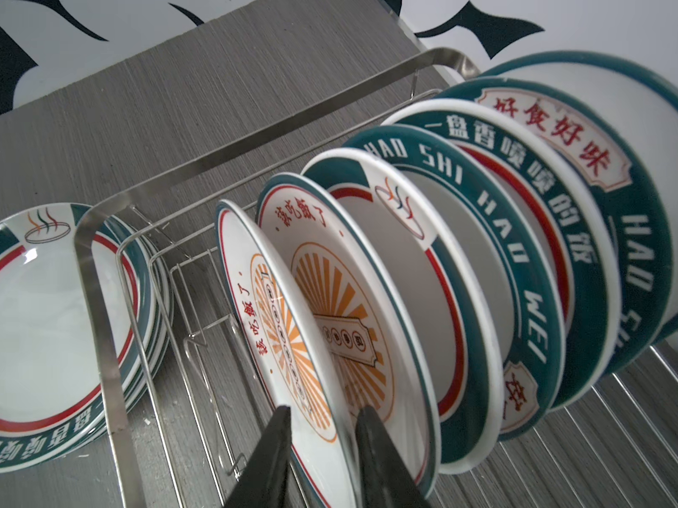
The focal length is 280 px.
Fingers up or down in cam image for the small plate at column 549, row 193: up
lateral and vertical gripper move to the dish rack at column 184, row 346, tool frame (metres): left 0.131 and down 0.104
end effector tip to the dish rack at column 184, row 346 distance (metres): 0.221
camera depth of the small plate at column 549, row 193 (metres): 0.117
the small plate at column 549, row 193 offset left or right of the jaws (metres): right 0.093
